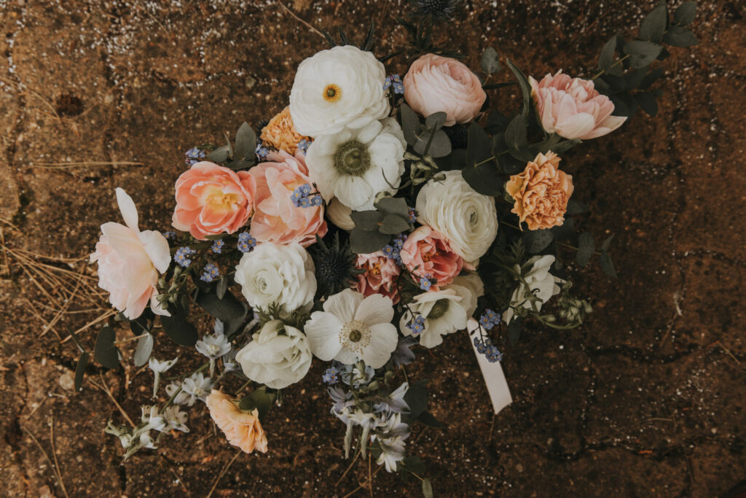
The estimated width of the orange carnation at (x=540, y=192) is 5.4 cm.
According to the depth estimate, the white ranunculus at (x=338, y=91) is 38.9 cm from the camera.
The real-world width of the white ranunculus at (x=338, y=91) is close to 7.4 cm.
